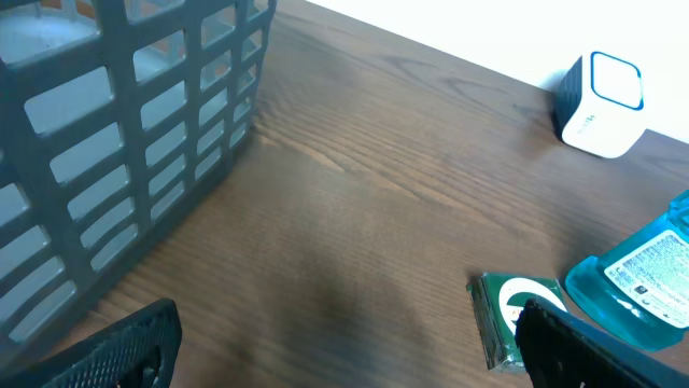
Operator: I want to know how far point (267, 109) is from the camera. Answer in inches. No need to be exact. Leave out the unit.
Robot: 14
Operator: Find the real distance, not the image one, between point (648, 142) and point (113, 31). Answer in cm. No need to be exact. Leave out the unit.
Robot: 69
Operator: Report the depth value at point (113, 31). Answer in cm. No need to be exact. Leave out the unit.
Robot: 10
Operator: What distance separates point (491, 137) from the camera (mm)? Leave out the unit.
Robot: 428
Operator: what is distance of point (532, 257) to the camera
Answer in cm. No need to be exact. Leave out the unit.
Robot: 31
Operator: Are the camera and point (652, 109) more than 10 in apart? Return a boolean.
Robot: True
